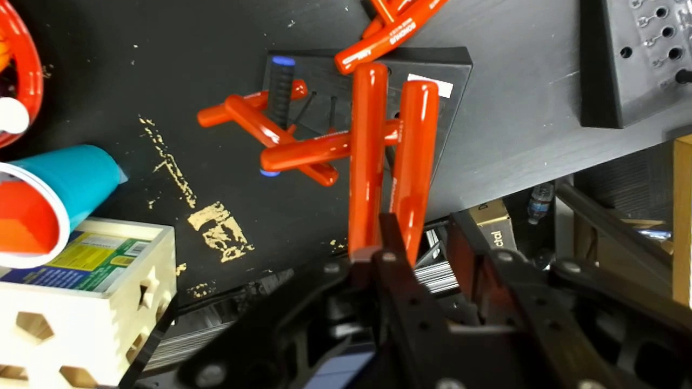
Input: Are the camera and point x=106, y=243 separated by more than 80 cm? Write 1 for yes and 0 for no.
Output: 0
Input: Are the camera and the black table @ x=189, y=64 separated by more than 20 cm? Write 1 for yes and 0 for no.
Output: 1
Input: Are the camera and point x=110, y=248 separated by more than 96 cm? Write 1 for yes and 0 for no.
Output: 0
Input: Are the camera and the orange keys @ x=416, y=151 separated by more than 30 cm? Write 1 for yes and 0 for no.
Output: 0
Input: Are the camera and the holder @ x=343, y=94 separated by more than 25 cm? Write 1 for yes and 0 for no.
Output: 1
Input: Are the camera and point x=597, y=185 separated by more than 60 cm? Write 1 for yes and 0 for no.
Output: 1
